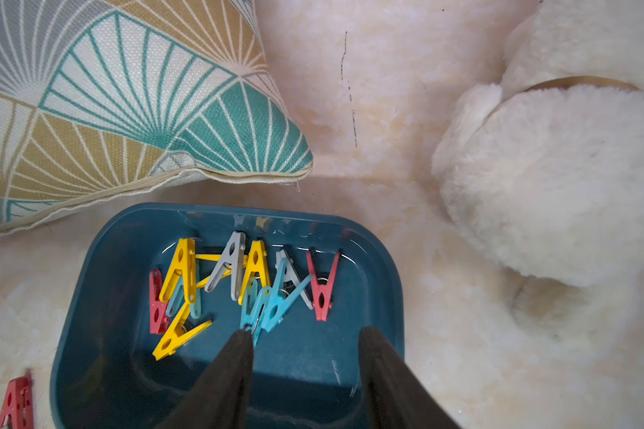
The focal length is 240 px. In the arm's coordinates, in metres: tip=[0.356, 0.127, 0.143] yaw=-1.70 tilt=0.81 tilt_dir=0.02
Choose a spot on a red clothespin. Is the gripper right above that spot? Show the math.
Red clothespin: pixel (320, 289)
Where the gripper would land: (326, 321)
Offset right in the picture ≈ -0.003 m
Offset up in the picture ≈ 0.026 m
Picture right, in the arm's axes = (cos(yaw), sin(yaw)) = (cos(-1.70), sin(-1.70)) = (-0.129, -0.992)
Picture up, in the arm's axes = (-sin(yaw), cos(yaw)) = (0.992, -0.129)
Move = offset right * picture right + offset up * picture up = -0.003 * (-0.129, -0.992) + 0.026 * (0.992, -0.129) = (0.026, 0.000) m
Target = tip + move = (0.356, 0.127) + (0.026, 0.000) = (0.382, 0.127) m
Length of the move = sqrt(0.026^2 + 0.000^2) = 0.026 m
Lined up (within 0.02 m)? 0.026 >= 0.02, so no
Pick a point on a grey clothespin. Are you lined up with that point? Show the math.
Grey clothespin: pixel (289, 276)
Where the gripper would land: (326, 321)
Offset right in the picture ≈ -0.031 m
Offset up in the picture ≈ 0.036 m
Picture right, in the arm's axes = (cos(yaw), sin(yaw)) = (cos(-1.70), sin(-1.70)) = (-0.129, -0.992)
Picture up, in the arm's axes = (-sin(yaw), cos(yaw)) = (0.992, -0.129)
Move = offset right * picture right + offset up * picture up = -0.031 * (-0.129, -0.992) + 0.036 * (0.992, -0.129) = (0.040, 0.026) m
Target = tip + move = (0.356, 0.127) + (0.040, 0.026) = (0.396, 0.153) m
Length of the move = sqrt(0.040^2 + 0.026^2) = 0.048 m
Lined up (within 0.02 m)? 0.048 >= 0.02, so no
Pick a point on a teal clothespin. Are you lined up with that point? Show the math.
Teal clothespin: pixel (277, 306)
Where the gripper would land: (326, 321)
Offset right in the picture ≈ -0.040 m
Offset up in the picture ≈ 0.013 m
Picture right, in the arm's axes = (cos(yaw), sin(yaw)) = (cos(-1.70), sin(-1.70)) = (-0.129, -0.992)
Picture up, in the arm's axes = (-sin(yaw), cos(yaw)) = (0.992, -0.129)
Move = offset right * picture right + offset up * picture up = -0.040 * (-0.129, -0.992) + 0.013 * (0.992, -0.129) = (0.018, 0.038) m
Target = tip + move = (0.356, 0.127) + (0.018, 0.038) = (0.374, 0.165) m
Length of the move = sqrt(0.018^2 + 0.038^2) = 0.042 m
Lined up (within 0.02 m)? 0.042 >= 0.02, so no
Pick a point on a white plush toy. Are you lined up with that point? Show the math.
White plush toy: pixel (537, 161)
Where the gripper would land: (326, 321)
Offset right in the picture ≈ 0.124 m
Offset up in the picture ≈ 0.084 m
Picture right, in the arm's axes = (cos(yaw), sin(yaw)) = (cos(-1.70), sin(-1.70)) = (-0.129, -0.992)
Picture up, in the arm's axes = (-sin(yaw), cos(yaw)) = (0.992, -0.129)
Move = offset right * picture right + offset up * picture up = 0.124 * (-0.129, -0.992) + 0.084 * (0.992, -0.129) = (0.067, -0.134) m
Target = tip + move = (0.356, 0.127) + (0.067, -0.134) = (0.423, -0.007) m
Length of the move = sqrt(0.067^2 + (-0.134)^2) = 0.150 m
Lined up (within 0.02 m)? 0.150 >= 0.02, so no
